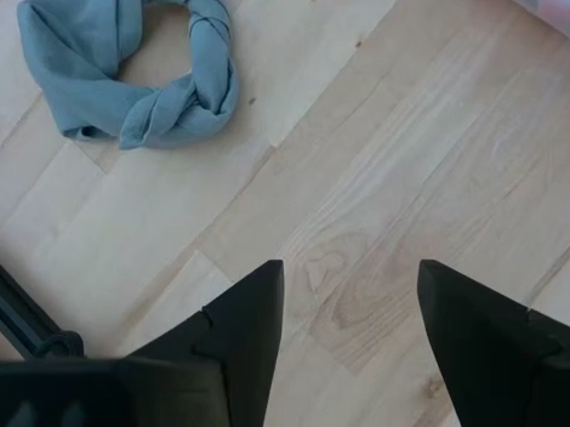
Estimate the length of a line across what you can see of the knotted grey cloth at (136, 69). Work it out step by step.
Physical size ≈ 13.0 cm
Opposite edges: (30, 69), (234, 69)
Apparent size = 234 - 30 = 204 px
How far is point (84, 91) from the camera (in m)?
0.26
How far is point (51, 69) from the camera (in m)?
0.25
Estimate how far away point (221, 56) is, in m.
0.26
